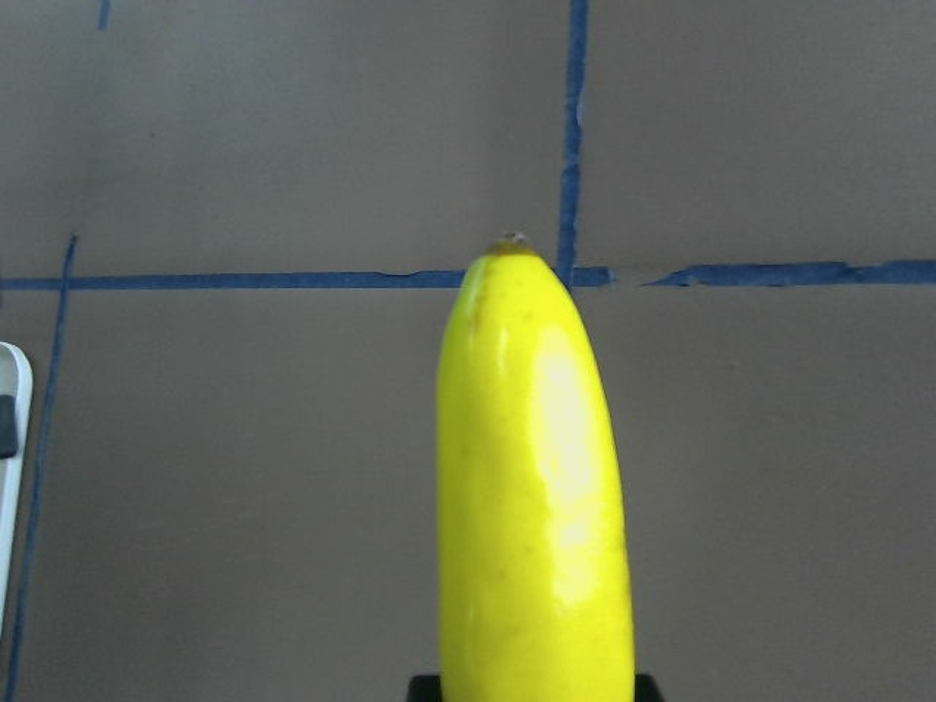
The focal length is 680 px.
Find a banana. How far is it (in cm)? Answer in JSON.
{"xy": [534, 576], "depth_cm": 11.2}
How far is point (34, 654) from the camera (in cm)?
48.3
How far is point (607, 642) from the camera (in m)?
0.113
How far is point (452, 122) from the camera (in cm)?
38.3
